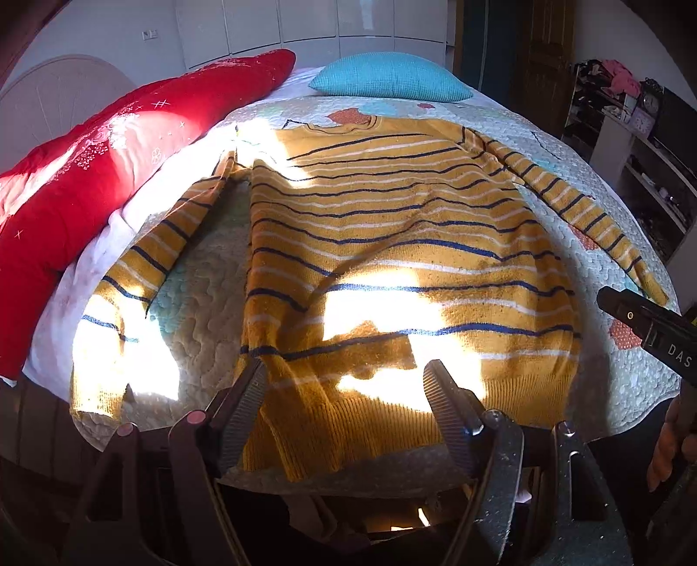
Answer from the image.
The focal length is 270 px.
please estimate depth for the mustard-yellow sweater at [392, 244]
Around 21.1 centimetres.
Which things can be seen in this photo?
A striped sweater, a bed with a quilted cover, a turquoise pillow, red bedding, a cluttered shelf and black gripper parts.
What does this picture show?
A striped long-sleeved sweater lies spread out on a bed in a sunlit bedroom, with black gripper jaws in the foreground.
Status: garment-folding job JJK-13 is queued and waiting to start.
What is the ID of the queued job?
JJK-13
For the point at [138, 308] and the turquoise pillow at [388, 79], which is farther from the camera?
The turquoise pillow at [388, 79].
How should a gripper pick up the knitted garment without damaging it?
Gently, without snagging the knit
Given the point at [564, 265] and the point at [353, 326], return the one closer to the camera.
The point at [353, 326].
